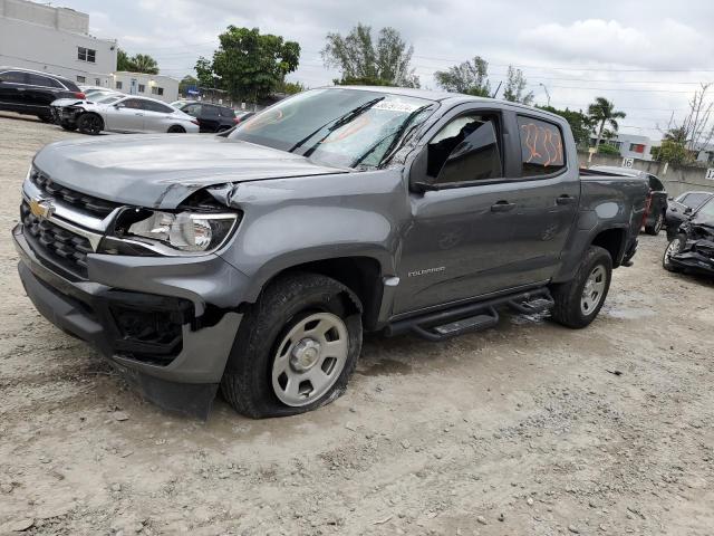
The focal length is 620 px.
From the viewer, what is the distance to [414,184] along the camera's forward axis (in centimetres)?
356

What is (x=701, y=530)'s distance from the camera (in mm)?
2984

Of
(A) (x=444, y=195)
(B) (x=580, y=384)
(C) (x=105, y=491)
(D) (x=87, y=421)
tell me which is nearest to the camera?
(C) (x=105, y=491)

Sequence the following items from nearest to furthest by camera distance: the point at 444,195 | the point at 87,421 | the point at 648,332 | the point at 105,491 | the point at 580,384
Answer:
the point at 105,491
the point at 87,421
the point at 444,195
the point at 580,384
the point at 648,332

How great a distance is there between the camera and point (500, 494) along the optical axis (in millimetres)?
3031

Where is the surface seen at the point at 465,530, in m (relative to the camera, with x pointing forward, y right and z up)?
(2.72, 0.48, -1.16)

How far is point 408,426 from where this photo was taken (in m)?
3.55

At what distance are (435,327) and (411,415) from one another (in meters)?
0.68

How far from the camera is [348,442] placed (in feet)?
10.7

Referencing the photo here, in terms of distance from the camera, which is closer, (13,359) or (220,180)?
(220,180)

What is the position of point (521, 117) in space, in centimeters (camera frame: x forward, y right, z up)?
(461, 123, 112)

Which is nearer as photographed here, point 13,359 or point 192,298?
point 192,298

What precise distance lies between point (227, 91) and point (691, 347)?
56.7 m

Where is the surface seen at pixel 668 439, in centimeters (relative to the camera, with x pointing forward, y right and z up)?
(389, 197, -108)

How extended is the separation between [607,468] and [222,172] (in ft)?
8.56

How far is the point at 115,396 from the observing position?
3.31 m

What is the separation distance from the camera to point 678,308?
763cm

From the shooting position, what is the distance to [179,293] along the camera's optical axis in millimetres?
2672

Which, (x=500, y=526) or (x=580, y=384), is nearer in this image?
(x=500, y=526)

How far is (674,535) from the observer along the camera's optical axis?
2920mm

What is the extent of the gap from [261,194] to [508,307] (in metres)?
2.88

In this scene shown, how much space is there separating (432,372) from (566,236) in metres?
1.75

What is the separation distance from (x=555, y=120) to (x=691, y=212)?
6876mm
